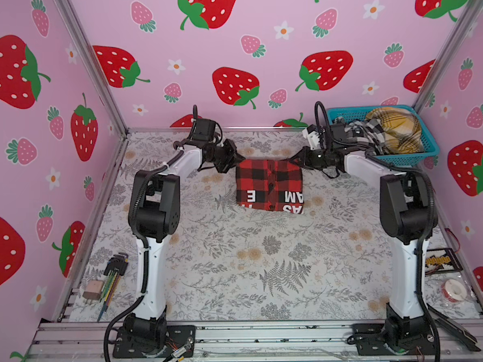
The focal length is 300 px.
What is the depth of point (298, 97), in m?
1.152
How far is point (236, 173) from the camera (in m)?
0.973
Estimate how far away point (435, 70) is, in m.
1.036
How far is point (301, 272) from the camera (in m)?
0.870
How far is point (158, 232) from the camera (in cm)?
60.9
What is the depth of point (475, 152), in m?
0.884
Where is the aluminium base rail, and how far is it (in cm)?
(221, 343), 76.6 cm
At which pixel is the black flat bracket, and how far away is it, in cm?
(456, 330), 75.8 cm
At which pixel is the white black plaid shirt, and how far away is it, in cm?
(368, 132), 110.0 cm
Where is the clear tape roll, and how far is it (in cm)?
(453, 289), 82.6 cm
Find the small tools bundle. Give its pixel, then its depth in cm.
(116, 267), 85.3 cm
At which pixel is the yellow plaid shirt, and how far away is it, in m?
(403, 130), 1.086 m
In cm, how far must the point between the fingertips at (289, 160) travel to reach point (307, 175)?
10.7
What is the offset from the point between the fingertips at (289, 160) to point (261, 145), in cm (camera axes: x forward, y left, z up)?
14.7, 9.3, 5.6
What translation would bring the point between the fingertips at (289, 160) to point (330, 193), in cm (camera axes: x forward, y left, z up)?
0.6, -14.6, -11.8
